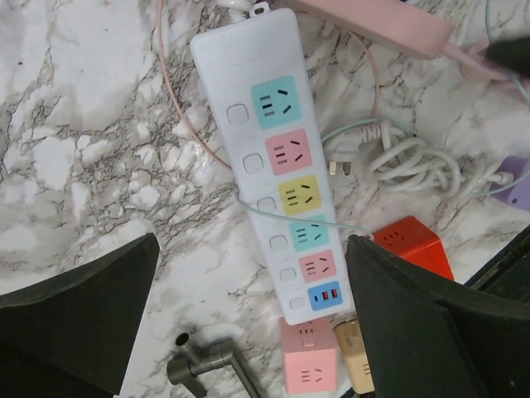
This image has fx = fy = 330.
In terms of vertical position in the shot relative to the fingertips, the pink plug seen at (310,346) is further down.
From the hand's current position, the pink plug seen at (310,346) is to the right.
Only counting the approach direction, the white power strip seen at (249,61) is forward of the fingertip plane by 15 cm.
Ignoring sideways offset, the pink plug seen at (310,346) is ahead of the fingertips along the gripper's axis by 2 cm.
